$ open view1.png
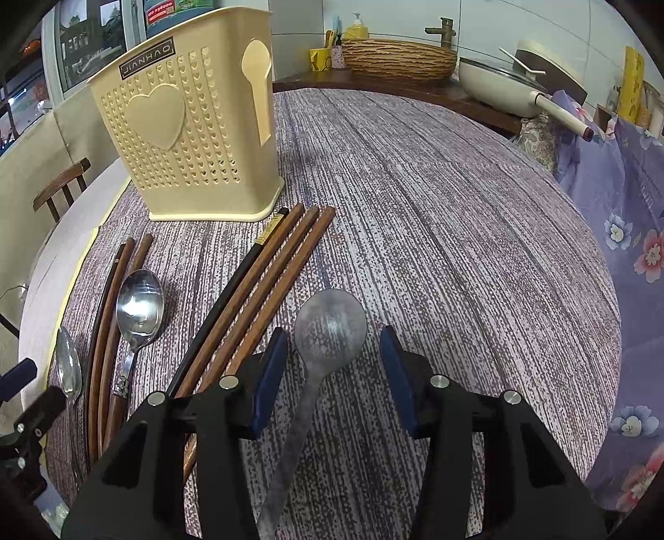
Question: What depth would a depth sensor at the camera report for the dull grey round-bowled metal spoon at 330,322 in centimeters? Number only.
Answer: 12.0

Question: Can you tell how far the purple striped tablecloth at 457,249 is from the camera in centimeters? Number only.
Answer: 16.6

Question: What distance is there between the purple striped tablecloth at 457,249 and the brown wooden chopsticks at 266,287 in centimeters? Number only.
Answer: 13.1

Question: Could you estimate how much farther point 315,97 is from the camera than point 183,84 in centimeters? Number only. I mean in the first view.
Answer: 33.9

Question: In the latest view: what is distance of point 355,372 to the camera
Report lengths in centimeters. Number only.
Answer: 11.7

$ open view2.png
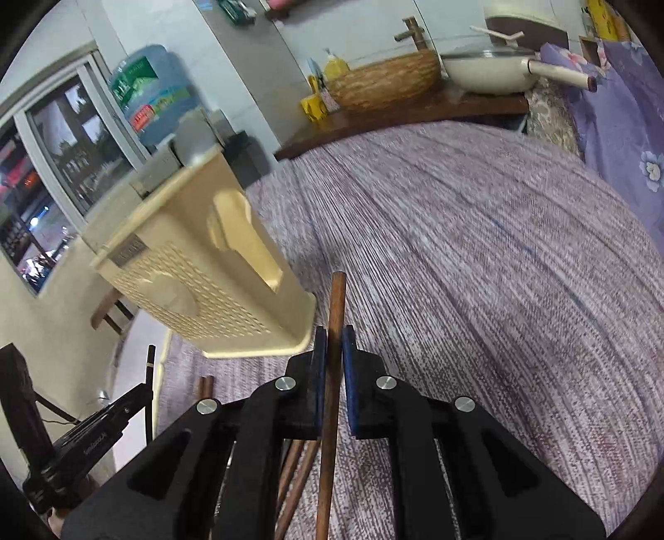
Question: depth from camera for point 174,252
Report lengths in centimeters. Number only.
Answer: 12.1

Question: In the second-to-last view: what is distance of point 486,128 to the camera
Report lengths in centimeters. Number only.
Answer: 35.2

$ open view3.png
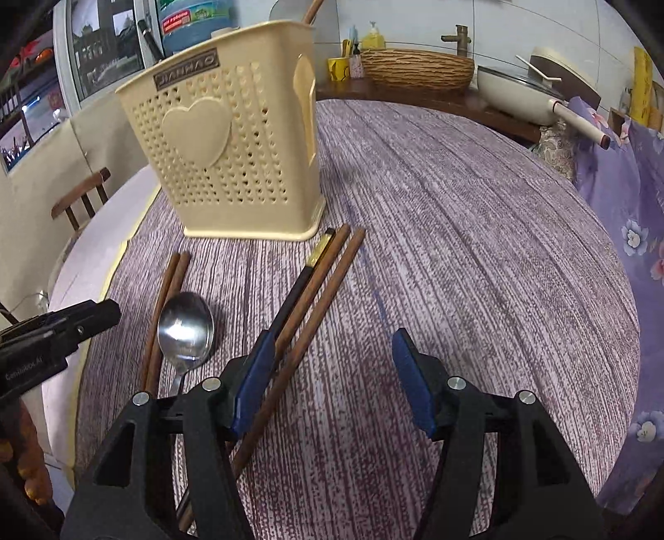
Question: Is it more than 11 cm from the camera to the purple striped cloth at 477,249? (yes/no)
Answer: yes

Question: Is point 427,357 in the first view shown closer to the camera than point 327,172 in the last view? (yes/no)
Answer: yes

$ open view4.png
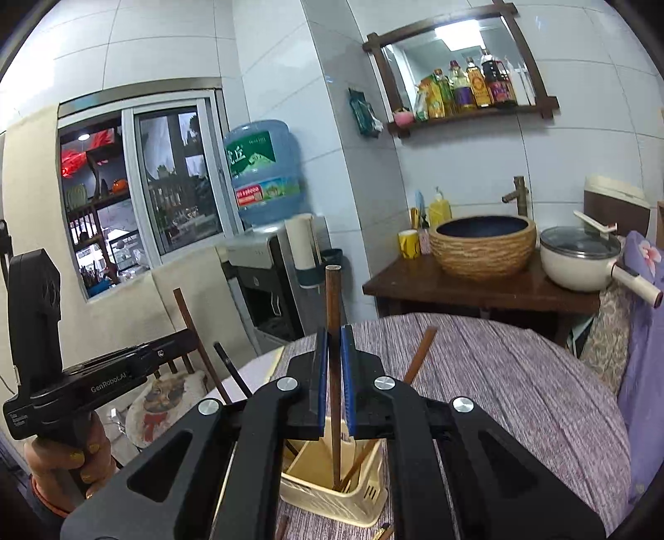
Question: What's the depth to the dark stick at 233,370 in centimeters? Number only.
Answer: 22.8

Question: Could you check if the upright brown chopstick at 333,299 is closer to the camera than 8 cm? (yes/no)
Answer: no

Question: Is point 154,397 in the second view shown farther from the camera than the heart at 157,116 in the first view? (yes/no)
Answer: yes

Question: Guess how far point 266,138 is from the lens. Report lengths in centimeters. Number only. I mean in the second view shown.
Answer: 81.7

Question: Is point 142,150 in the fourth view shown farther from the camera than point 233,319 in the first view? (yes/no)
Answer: yes

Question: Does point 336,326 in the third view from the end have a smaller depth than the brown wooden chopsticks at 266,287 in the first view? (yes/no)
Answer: yes

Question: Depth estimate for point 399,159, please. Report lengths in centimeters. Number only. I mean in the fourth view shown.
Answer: 108.9

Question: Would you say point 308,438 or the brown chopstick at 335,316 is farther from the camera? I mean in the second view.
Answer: brown chopstick at 335,316

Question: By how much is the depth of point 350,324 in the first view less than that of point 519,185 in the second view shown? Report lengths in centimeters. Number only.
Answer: 9.6

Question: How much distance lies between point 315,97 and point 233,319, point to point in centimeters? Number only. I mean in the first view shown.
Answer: 48.7

